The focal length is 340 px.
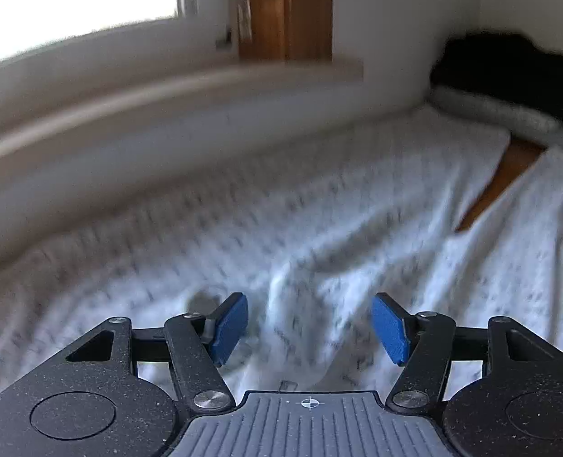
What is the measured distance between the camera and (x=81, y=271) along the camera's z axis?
0.753 feet

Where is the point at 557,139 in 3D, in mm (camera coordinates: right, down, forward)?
(464, -148, 420)

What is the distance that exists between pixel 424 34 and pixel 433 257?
50.9cm

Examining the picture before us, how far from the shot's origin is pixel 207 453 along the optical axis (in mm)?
47

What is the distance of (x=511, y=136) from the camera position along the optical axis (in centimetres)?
48.3

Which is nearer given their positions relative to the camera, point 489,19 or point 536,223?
point 536,223

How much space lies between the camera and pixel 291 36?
0.353 metres

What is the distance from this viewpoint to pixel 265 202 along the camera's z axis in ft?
1.022

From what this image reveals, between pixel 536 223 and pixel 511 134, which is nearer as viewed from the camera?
pixel 536 223

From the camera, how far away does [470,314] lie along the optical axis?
17.9 centimetres

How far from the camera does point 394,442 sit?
0.048 meters

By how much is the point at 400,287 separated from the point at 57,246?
266 millimetres

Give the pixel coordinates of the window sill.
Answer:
[144, 103]

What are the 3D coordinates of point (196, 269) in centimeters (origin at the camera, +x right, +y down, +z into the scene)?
(-6.1, 2.9, 23.6)

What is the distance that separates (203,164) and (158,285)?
0.182 metres

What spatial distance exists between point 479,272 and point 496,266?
0.75 inches

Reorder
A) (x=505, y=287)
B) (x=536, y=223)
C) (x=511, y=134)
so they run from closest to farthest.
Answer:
1. (x=505, y=287)
2. (x=536, y=223)
3. (x=511, y=134)

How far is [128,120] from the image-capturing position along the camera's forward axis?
0.831 feet
